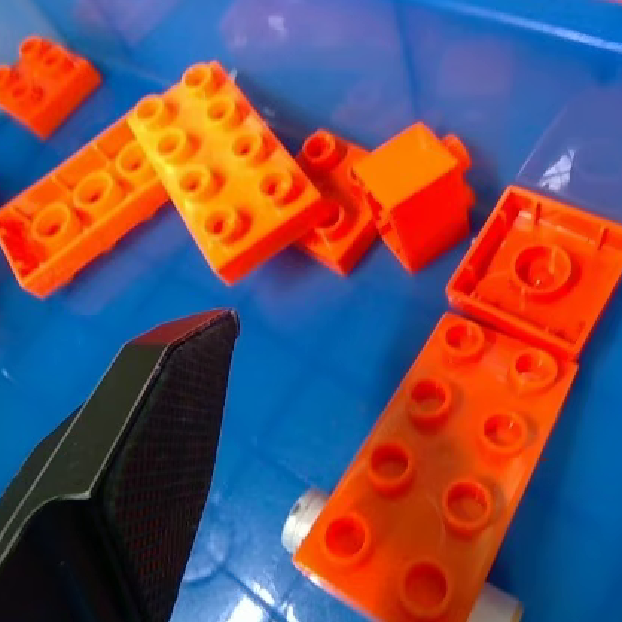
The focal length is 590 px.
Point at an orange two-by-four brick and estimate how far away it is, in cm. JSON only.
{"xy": [404, 540], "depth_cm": 10.7}
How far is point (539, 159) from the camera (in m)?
0.128
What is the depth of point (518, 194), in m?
0.135
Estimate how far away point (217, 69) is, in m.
0.166
